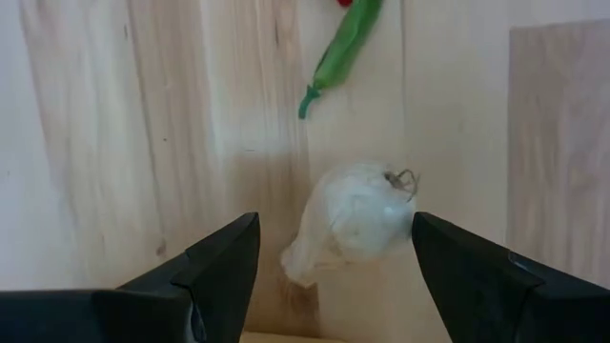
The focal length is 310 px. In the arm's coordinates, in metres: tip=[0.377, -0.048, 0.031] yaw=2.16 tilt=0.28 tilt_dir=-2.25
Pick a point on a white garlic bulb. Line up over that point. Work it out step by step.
White garlic bulb: pixel (353, 221)
Going straight down, the gripper lands at: (336, 228)
Gap right in the image ≈ 0.005 m
Gap up in the image ≈ 0.002 m
Image right, in the arm's axes = (cos(yaw), sin(yaw)) = (cos(2.16), sin(2.16)) = (-0.556, 0.831)
Image up, in the arm's axes = (-sin(yaw), cos(yaw)) = (-0.831, -0.556)
Move = gap right × image right + gap up × image up = 0.005 × (-0.556, 0.831) + 0.002 × (-0.831, -0.556) = (-0.004, 0.003) m
Target = tip + move = (0.377, -0.048) + (-0.004, 0.003) = (0.373, -0.045) m
Distance to move = √((-0.004)² + 0.003²) = 0.005 m
Lined up before moving (within 0.02 m)? 0.005 < 0.02, so yes
